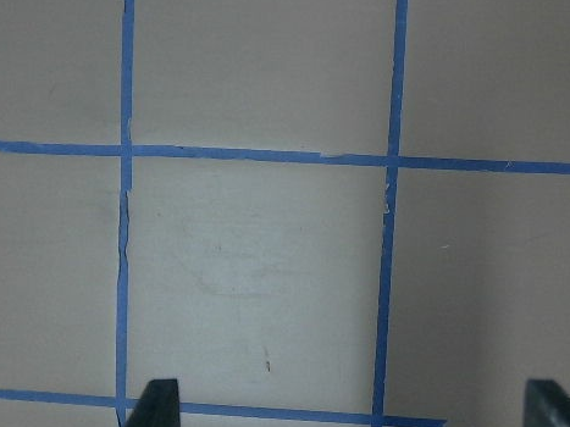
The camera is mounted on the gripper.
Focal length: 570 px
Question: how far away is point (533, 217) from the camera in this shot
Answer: 49 cm

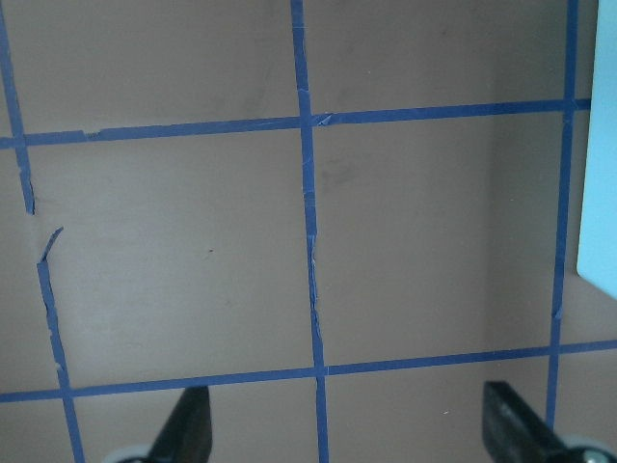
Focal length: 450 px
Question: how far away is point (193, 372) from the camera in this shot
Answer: 44 cm

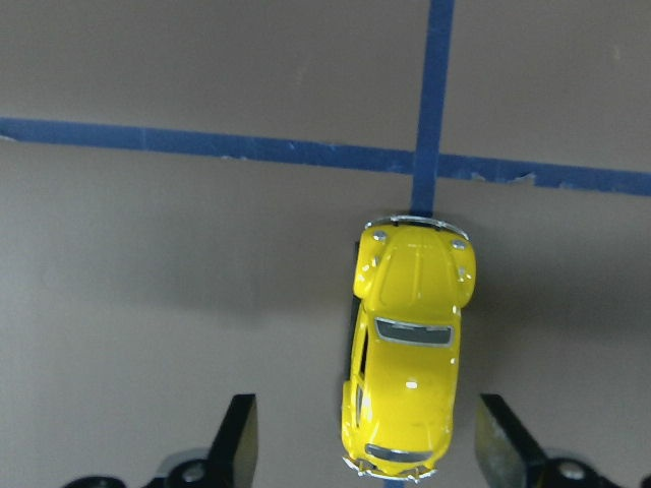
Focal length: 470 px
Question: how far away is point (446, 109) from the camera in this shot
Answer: 20 cm

